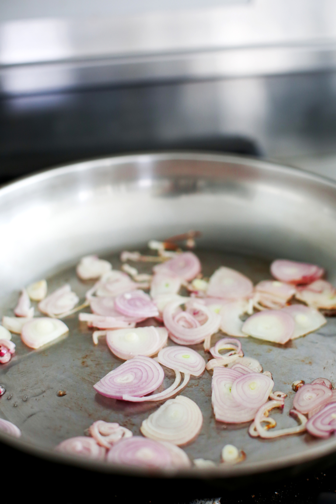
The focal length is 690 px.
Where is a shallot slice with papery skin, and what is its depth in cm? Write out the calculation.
Position in the image: (147, 454)
Edges: (109, 450), (189, 460)
Apparent span = sqrt((189 - 109)**2 + (460 - 450)**2) = 81 px
True span ~ 3.8 cm
Distance = focal length * true span / apparent span = 690 * 3.8 / 81 = 32.4 cm
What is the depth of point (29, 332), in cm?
41.0
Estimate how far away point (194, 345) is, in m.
0.407
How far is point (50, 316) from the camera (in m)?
0.430
